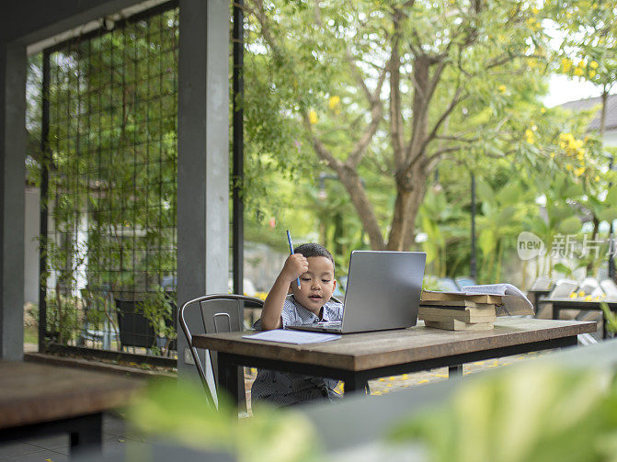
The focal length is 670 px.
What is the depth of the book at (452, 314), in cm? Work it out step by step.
Edge pixels: (418, 315), (495, 314)
Physical size ≈ 27.9 cm
Size in pixels = √((495 − 418)² + (315 − 314)²) = 77 px
Depth = focal length × physical size / size in pixels = 670 × 27.9 / 77 = 242.8 cm
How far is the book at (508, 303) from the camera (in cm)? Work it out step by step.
Edge pixels: (461, 288), (534, 313)
Physical size ≈ 28.6 cm
Size in pixels = √((534 − 461)² + (313 − 288)²) = 77 px
Depth = focal length × physical size / size in pixels = 670 × 28.6 / 77 = 248.9 cm
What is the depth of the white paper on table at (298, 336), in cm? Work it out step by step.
Edge pixels: (243, 338), (341, 336)
Physical size ≈ 30.7 cm
Size in pixels = √((341 − 243)² + (338 − 336)²) = 98 px
Depth = focal length × physical size / size in pixels = 670 × 30.7 / 98 = 209.9 cm
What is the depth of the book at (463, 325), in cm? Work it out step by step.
Edge pixels: (424, 325), (494, 325)
Physical size ≈ 24.7 cm
Size in pixels = 494 − 424 = 70 px
Depth = focal length × physical size / size in pixels = 670 × 24.7 / 70 = 236.4 cm
